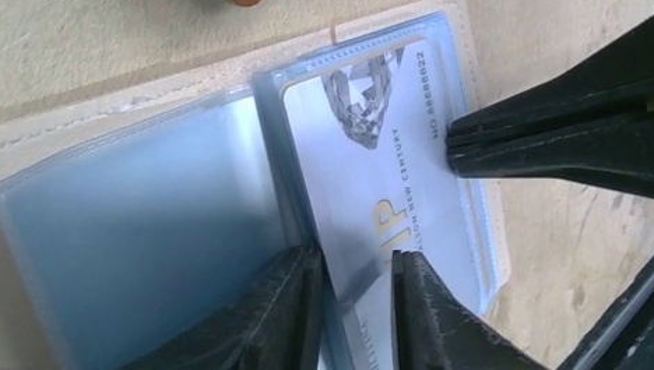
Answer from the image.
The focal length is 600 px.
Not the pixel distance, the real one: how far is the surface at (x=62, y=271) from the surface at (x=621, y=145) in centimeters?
11.5cm
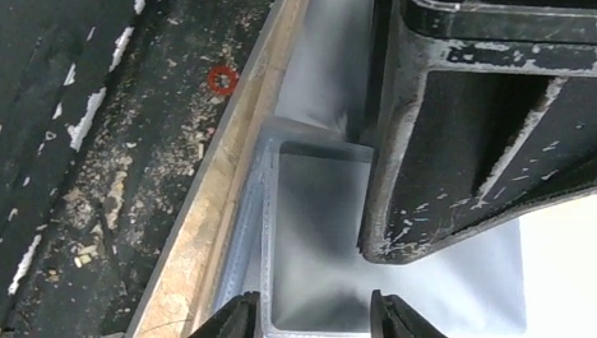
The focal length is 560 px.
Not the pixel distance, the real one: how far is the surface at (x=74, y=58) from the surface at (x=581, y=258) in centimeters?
19.5cm
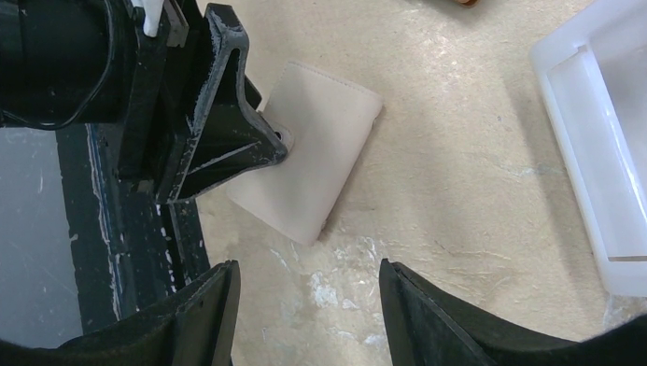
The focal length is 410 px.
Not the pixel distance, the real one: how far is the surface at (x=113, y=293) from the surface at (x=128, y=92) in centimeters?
24.8cm
